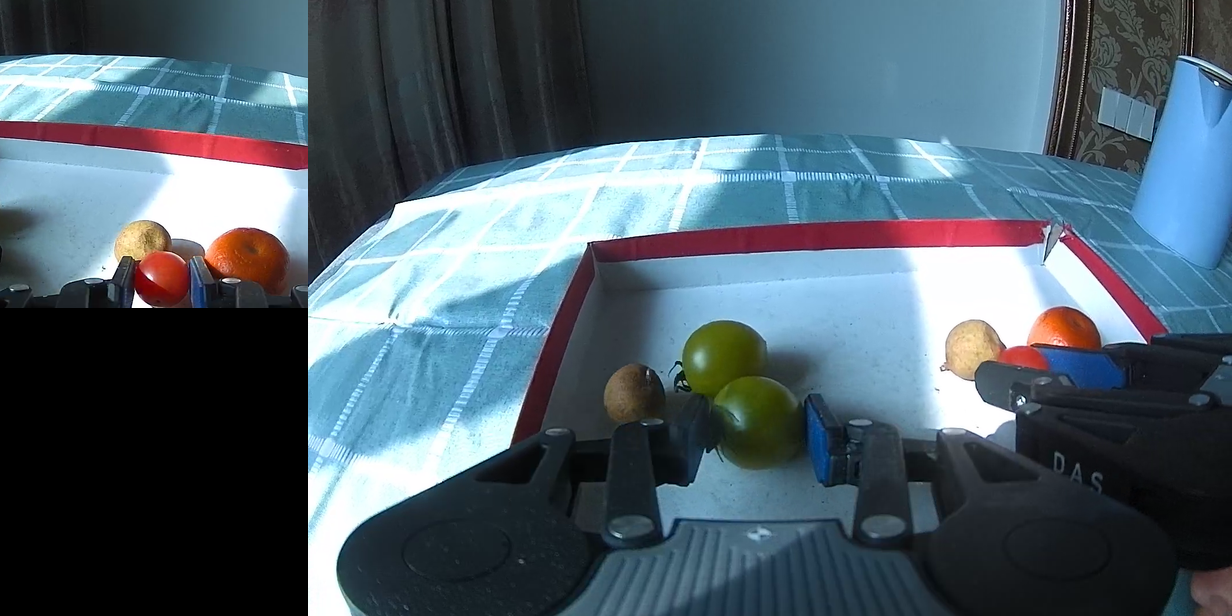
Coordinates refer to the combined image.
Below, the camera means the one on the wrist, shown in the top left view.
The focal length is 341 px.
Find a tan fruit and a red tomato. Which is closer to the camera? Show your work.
Tan fruit: at (143, 239), depth ≈ 16.7 cm
Red tomato: at (161, 277), depth ≈ 12.6 cm
Compare the depths: 12.6 < 16.7
Answer: red tomato
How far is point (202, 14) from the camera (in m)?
0.96
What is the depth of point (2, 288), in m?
0.17
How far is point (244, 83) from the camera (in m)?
0.44
